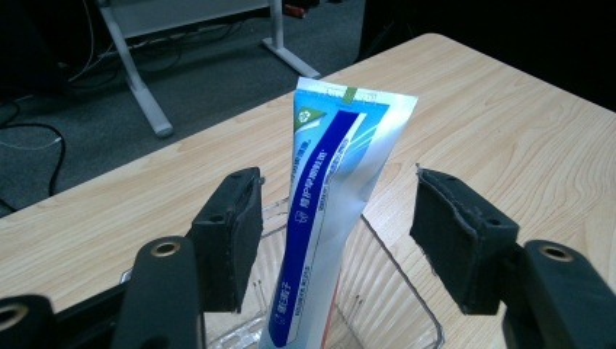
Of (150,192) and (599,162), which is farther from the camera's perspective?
(599,162)

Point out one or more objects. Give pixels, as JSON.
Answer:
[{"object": "clear plastic box", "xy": [385, 291]}]

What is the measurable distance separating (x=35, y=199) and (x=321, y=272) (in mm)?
1310

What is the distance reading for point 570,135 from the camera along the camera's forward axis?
374 mm

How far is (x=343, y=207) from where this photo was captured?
0.14 meters

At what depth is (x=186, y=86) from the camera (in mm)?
1505

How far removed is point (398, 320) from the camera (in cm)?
15.7

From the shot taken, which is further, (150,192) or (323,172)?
(150,192)

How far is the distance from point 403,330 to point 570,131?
1.229 feet

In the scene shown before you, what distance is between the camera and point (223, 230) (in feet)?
0.23

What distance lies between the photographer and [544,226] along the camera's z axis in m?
0.29

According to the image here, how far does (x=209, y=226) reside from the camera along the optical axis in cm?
6.9

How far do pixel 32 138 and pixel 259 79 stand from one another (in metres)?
0.97

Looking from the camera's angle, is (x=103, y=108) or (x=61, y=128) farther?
(x=103, y=108)

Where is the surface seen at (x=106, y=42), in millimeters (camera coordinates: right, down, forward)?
(-982, -643, 1525)

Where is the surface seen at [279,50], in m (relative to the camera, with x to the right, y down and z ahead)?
(-0.155, -0.676, 1.707)

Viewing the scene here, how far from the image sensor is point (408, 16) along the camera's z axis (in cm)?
130.9

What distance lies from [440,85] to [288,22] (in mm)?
1818
